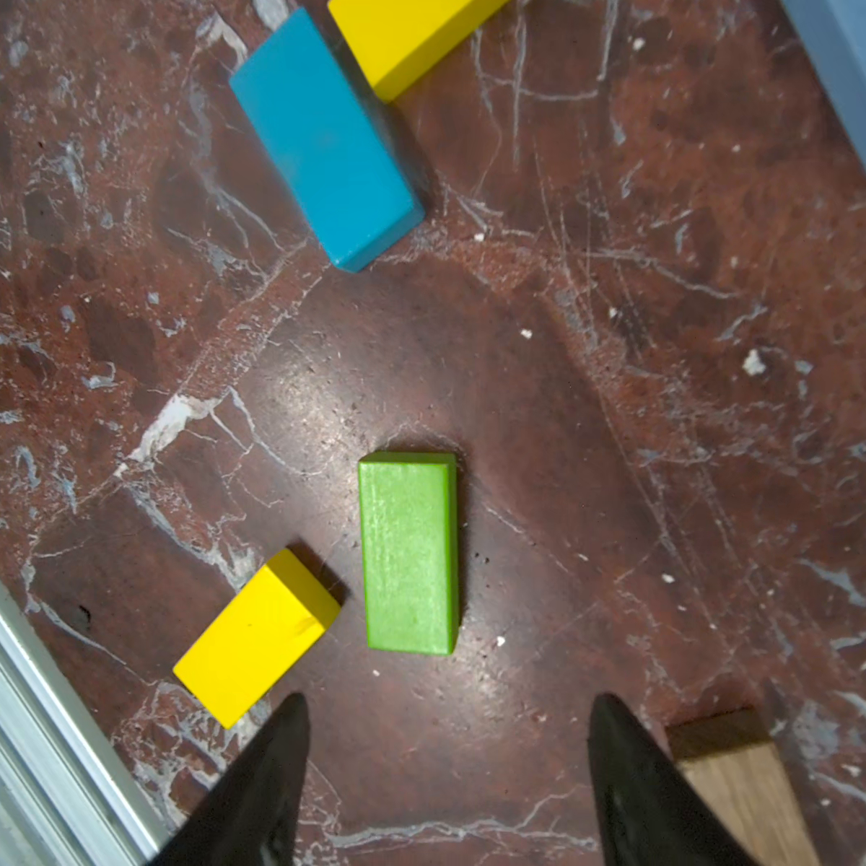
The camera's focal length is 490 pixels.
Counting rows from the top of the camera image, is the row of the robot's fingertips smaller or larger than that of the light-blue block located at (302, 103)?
larger
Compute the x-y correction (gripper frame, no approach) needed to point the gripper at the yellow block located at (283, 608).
left by 2.3 in, down by 1.4 in
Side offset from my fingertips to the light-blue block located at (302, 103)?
left by 1.7 in
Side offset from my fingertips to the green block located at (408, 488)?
left by 0.5 in
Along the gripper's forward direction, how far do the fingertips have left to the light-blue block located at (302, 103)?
~3.9 in
